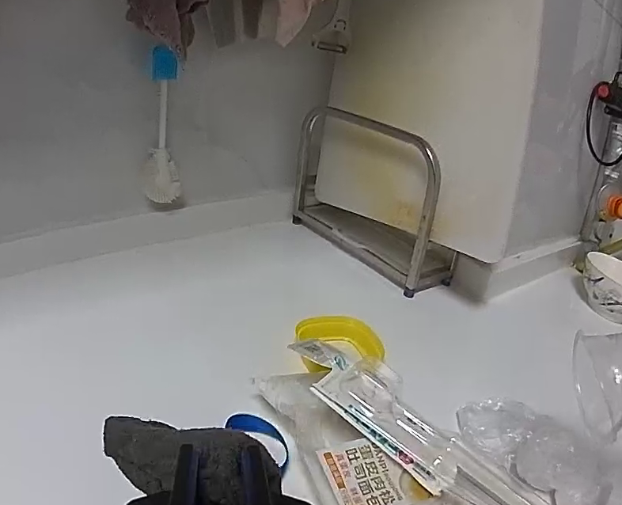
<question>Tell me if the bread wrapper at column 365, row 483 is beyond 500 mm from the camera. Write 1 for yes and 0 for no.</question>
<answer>0</answer>
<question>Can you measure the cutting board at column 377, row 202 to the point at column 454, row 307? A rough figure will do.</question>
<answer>146 mm</answer>
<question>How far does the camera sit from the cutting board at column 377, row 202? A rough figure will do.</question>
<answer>557 mm</answer>
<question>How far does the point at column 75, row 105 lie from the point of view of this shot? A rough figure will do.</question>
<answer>443 mm</answer>
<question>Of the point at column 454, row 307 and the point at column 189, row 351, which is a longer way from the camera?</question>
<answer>the point at column 454, row 307</answer>
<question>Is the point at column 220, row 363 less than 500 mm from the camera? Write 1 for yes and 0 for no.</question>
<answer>1</answer>
